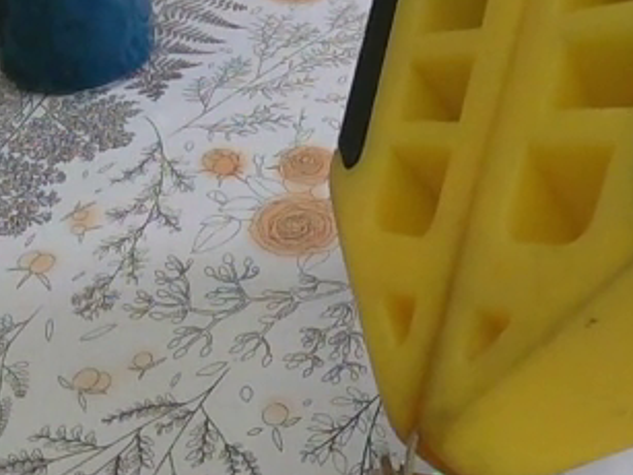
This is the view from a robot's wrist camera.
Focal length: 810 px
<question>Could you estimate how far the surface at (52, 54) is from the camera?
a) 407 millimeters b) 724 millimeters c) 2291 millimeters d) 1288 millimeters</question>
<answer>a</answer>
<question>Report the depth value at the surface at (83, 34).
a) 93 millimeters b) 403 millimeters c) 193 millimeters</question>
<answer>b</answer>
<question>From the viewpoint of this shot, is the surface at (252, 116) under 1000 millimeters away?
a) Yes b) No</question>
<answer>a</answer>
<question>What is the distance between the camera and the surface at (388, 145)?
a) 96 millimeters b) 55 millimeters c) 167 millimeters d) 289 millimeters</question>
<answer>a</answer>
<question>Tell me how far into the scene the surface at (436, 19) sits, measured from the camera.
a) 42 millimeters b) 99 millimeters c) 65 millimeters</question>
<answer>b</answer>
